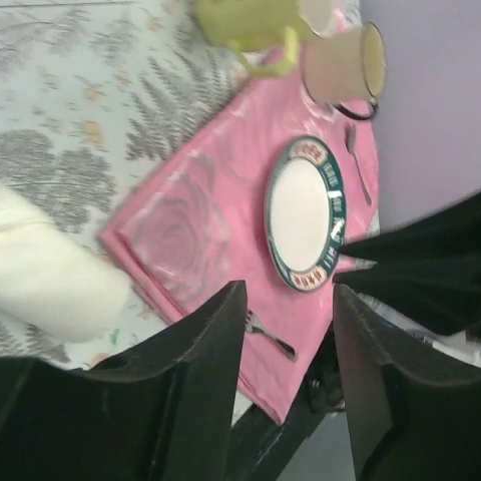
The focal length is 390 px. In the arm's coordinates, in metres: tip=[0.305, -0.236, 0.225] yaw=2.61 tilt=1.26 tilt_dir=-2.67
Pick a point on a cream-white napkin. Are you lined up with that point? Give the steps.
Cream-white napkin: at (37, 276)
Going straight down, the gripper lands at: (67, 281)
Error right in the picture ≈ -0.015 m
Error up in the picture ≈ 0.003 m
Picture right, in the arm's axes = (cos(yaw), sin(yaw)) = (cos(2.61), sin(2.61)) = (-0.862, 0.507)
Picture up, in the arm's axes = (-sin(yaw), cos(yaw)) = (-0.507, -0.862)
Move = error right × picture right + error up × picture up = -0.015 × (-0.862, 0.507) + 0.003 × (-0.507, -0.862) = (0.011, -0.010) m
New position = tip + move = (0.305, -0.236) + (0.011, -0.010) = (0.316, -0.246) m
Length of the move = √(0.011² + (-0.010)²) = 0.015 m
Lined up (within 0.02 m)? 0.015 < 0.02, so yes
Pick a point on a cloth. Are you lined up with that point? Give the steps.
Cloth: at (186, 235)
Going straight down, the gripper lands at: (67, 281)
Error right in the picture ≈ 0.119 m
Error up in the picture ≈ 0.035 m
Picture right, in the arm's axes = (cos(yaw), sin(yaw)) = (cos(2.61), sin(2.61)) = (-0.862, 0.507)
Picture up, in the arm's axes = (-sin(yaw), cos(yaw)) = (-0.507, -0.862)
Move = error right × picture right + error up × picture up = 0.119 × (-0.862, 0.507) + 0.035 × (-0.507, -0.862) = (-0.120, 0.030) m
New position = tip + move = (0.305, -0.236) + (-0.120, 0.030) = (0.185, -0.206) m
Length of the move = √((-0.120)² + 0.030²) = 0.124 m
Lined up (within 0.02 m)? 0.124 ≥ 0.02, so no
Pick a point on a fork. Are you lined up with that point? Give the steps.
Fork: at (254, 325)
Going straight down, the gripper lands at: (67, 281)
Error right in the picture ≈ 0.231 m
Error up in the picture ≈ -0.058 m
Picture right, in the arm's axes = (cos(yaw), sin(yaw)) = (cos(2.61), sin(2.61)) = (-0.862, 0.507)
Picture up, in the arm's axes = (-sin(yaw), cos(yaw)) = (-0.507, -0.862)
Move = error right × picture right + error up × picture up = 0.231 × (-0.862, 0.507) + (-0.058) × (-0.507, -0.862) = (-0.170, 0.167) m
New position = tip + move = (0.305, -0.236) + (-0.170, 0.167) = (0.135, -0.069) m
Length of the move = √((-0.170)² + 0.167²) = 0.238 m
Lined up (within 0.02 m)? 0.238 ≥ 0.02, so no
